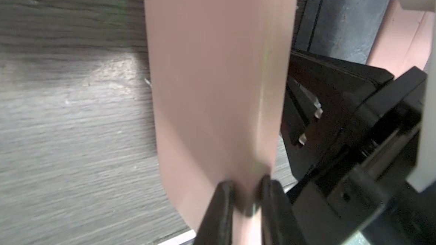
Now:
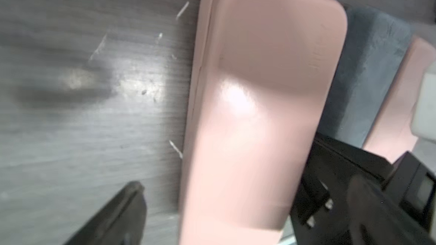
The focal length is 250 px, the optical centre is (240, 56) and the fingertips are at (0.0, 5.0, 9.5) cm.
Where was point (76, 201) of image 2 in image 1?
[47, 144]
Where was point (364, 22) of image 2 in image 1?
out of view
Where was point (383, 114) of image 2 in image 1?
[382, 40]
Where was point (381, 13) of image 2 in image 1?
out of view
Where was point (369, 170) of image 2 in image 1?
[362, 76]
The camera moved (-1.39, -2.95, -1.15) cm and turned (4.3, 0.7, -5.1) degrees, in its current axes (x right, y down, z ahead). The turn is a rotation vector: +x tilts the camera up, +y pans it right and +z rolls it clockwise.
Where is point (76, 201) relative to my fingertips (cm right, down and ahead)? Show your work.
In image 1: (47, 144)
Lens distortion: small
With the camera's turn undone = (47, 144) rotated by (-4.3, -0.7, 5.1) degrees = (28, 148)
Shift in y = 148 - 201 = -53 px
Pixels from centre = 148 - 56 = 92 px
Depth = (focal length × move down - pixels from centre × move ahead) / shift = (250 × (-2.95) - 92 × (-1.15)) / (-53) = (-737.5 - (-105.8)) / (-53) = -631.7 / (-53) = 11.9 cm
Right of the camera ≈ -7.9 cm
Down from the camera ≈ 6.5 cm
From the fingertips = (right, down, depth) - fingertips = (-7.9, 6.5, 11.9) - (0.0, 5.0, 9.5) = (-7.9, 1.5, 2.4) cm
Between the fingers? no
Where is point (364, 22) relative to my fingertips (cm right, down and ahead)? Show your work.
In image 1: out of view, so can't triangulate
Depth by eye ≈ 17.2 cm
Right of the camera = (x - centre x) × depth / focal length = (364 - 240) × 17.2 / 250 = 8.5 cm
Down from the camera = (y - centre y) × depth / focal length = (22 - 56) × 17.2 / 250 = -2.3 cm
From the fingertips = (right, down, depth) - fingertips = (8.5, -2.3, 17.2) - (0.0, 5.0, 9.5) = (8.5, -7.3, 7.7) cm
Between the fingers? no
